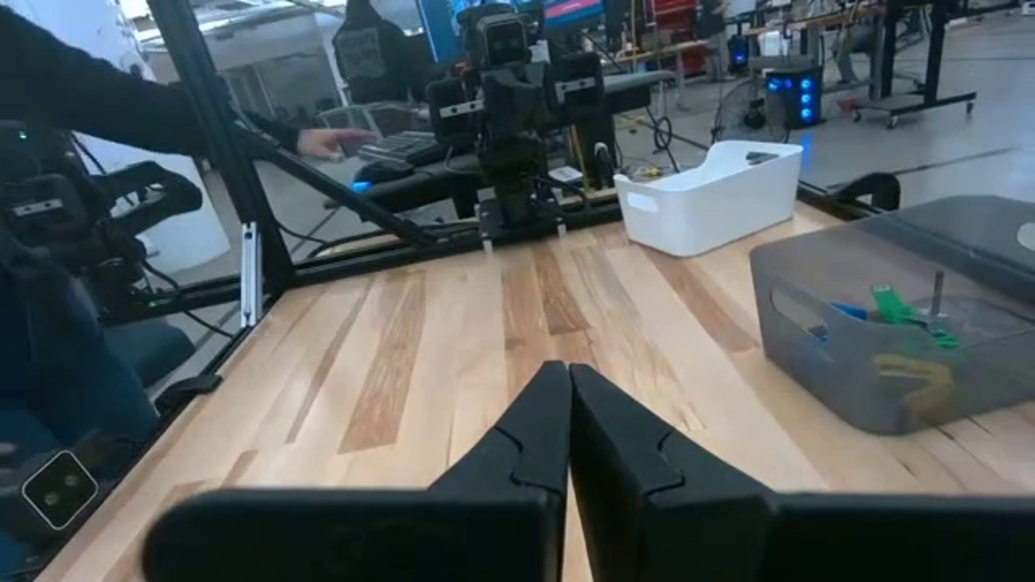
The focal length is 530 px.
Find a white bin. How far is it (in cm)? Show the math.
Location: (691, 210)
Opposite edges: (626, 224), (799, 169)
Size in the image = sqrt((799 - 626)^2 + (224 - 169)^2) = 182 px
Real size ≈ 20.6 cm
Depth = focal length * real size / size in the image = 530 * 20.6 / 182 = 60.0 cm
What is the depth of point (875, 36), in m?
4.266
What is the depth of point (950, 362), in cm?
28.7
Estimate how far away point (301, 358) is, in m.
0.561
